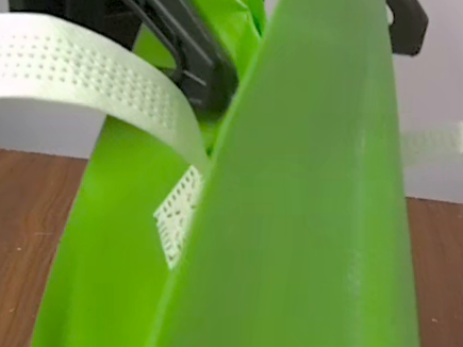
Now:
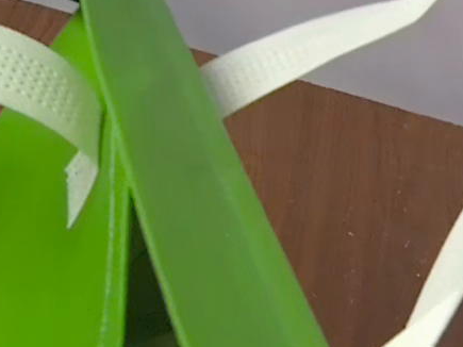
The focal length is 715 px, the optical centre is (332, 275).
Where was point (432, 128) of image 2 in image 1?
out of view
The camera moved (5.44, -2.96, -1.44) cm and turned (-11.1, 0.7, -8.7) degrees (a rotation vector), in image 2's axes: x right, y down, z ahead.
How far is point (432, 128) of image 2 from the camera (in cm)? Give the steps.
Match in image 1: out of view, so can't triangulate
Depth by eye ≈ 65.3 cm
